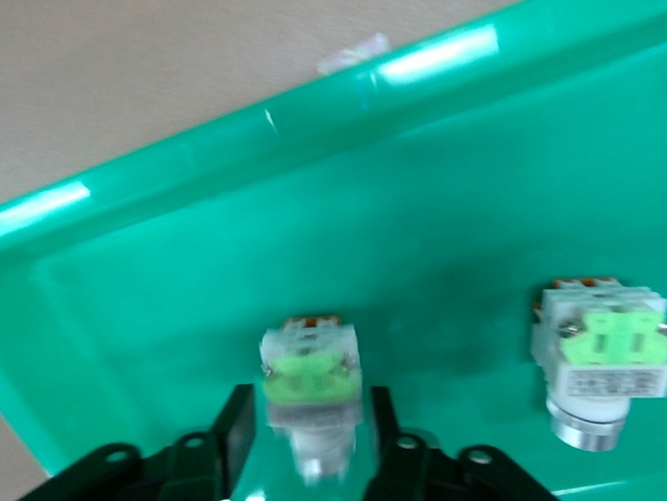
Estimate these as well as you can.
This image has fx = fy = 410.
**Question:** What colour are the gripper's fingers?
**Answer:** The gripper's fingers are black.

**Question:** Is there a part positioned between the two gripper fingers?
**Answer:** Yes, there is.

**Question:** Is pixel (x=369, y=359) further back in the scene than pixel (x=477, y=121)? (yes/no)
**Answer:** Yes

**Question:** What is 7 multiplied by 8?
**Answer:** Seven multiplied by eight is 56.

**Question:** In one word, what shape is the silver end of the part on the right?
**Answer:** Cylindrical

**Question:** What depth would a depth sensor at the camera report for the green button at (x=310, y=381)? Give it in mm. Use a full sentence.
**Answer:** The estimated depth of the green button at (x=310, y=381) from the camera is 150 mm.

